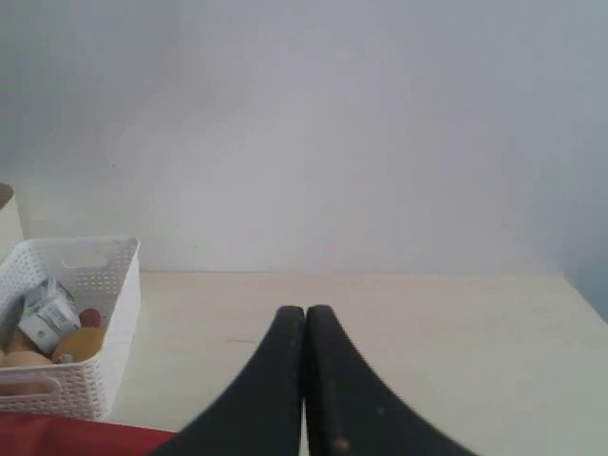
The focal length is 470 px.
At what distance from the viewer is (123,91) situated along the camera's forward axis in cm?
54.9

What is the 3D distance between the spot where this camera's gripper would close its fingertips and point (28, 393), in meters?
0.424

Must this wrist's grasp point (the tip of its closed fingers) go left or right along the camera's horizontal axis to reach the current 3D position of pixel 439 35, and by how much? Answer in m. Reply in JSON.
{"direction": "right", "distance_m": 0.148}

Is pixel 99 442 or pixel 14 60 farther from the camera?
pixel 14 60

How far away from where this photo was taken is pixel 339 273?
0.687 metres

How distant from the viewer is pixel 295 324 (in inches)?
4.07

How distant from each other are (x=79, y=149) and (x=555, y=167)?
23.43 inches

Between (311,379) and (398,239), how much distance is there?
0.575m

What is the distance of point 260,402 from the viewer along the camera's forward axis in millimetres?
74

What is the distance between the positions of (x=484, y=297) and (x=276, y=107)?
0.381 meters

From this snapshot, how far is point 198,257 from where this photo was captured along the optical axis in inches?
26.55

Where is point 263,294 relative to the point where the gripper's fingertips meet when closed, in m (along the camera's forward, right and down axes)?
(0.521, -0.055, 0.084)

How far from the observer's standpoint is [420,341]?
0.570m

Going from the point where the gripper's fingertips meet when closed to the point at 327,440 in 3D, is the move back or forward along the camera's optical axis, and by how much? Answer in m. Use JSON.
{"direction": "back", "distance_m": 0.055}

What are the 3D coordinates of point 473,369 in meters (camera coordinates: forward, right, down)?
(0.534, 0.193, 0.181)

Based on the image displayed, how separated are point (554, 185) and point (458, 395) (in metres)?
0.297

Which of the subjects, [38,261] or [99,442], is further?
[38,261]

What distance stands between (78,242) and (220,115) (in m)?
0.243

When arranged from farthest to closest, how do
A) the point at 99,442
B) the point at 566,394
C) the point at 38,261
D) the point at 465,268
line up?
the point at 465,268 > the point at 38,261 > the point at 566,394 > the point at 99,442

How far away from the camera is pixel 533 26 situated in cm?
50.8

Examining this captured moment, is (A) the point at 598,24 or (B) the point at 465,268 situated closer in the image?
(A) the point at 598,24

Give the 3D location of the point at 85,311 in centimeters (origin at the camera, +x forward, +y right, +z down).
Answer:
(56.8, -26.2, 12.3)

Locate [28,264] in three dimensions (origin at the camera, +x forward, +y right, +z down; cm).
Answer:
(59.0, -34.3, 6.9)

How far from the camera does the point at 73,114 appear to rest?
22.18 inches

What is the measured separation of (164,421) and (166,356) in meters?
0.086

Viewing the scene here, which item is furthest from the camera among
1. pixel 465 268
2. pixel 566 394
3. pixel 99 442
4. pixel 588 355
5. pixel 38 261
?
pixel 465 268

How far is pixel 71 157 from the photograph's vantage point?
1.946 feet
